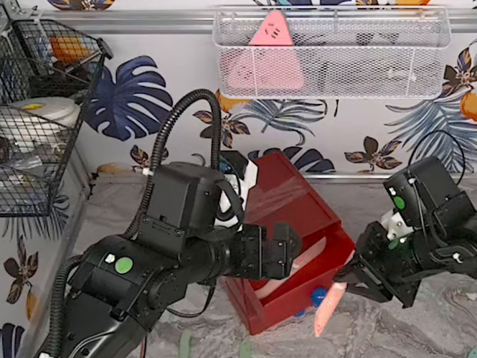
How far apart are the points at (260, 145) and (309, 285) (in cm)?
51.0
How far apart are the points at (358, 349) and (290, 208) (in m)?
0.290
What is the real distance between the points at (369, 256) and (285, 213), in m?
0.275
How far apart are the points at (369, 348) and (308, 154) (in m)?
0.485
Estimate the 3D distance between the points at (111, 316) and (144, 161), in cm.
88.0
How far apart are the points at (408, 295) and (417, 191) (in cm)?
15.6
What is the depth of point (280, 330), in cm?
99.4
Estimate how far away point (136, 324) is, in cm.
46.7
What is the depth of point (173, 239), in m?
0.507
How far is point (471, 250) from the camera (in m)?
0.510
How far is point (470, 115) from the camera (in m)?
1.150
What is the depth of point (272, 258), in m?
0.631
